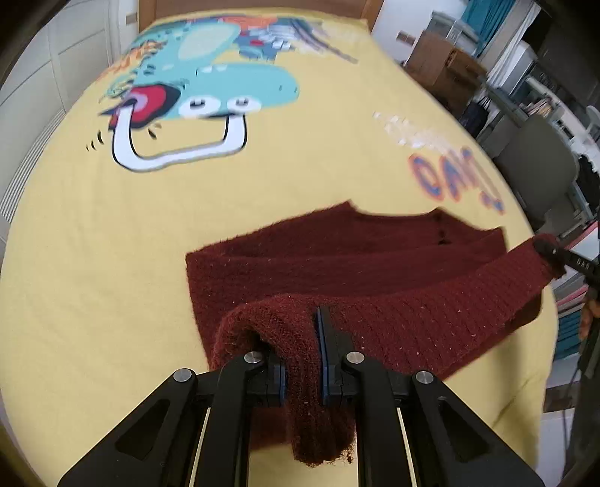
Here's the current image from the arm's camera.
Camera-to-spot at (393, 189) range?
a: 17 centimeters
b: 24 centimeters
c: 34 centimeters
c

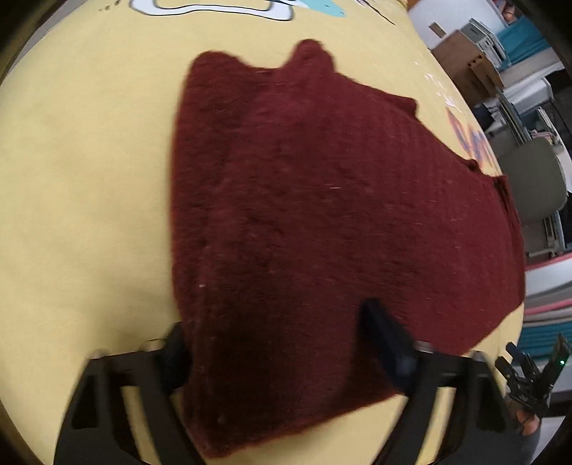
Camera-to-spot at (187, 274) range?
a: 8 centimeters
b: 6 centimeters
a

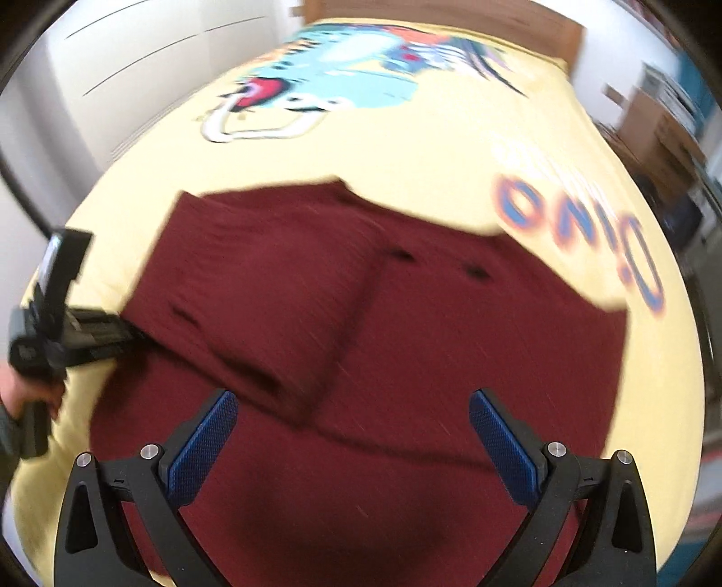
Camera-to-spot at (407, 499) range?
a: 16 centimeters
b: 8 centimeters
a

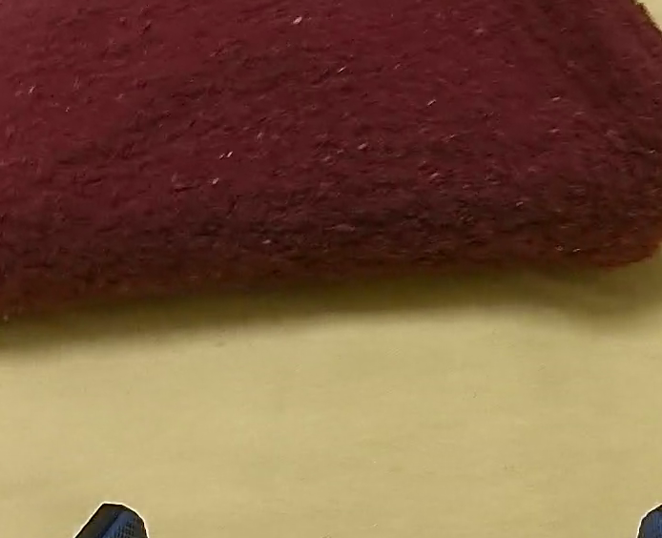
Camera-to-spot at (238, 260) range?
a: 14 centimeters
b: 8 centimeters
a

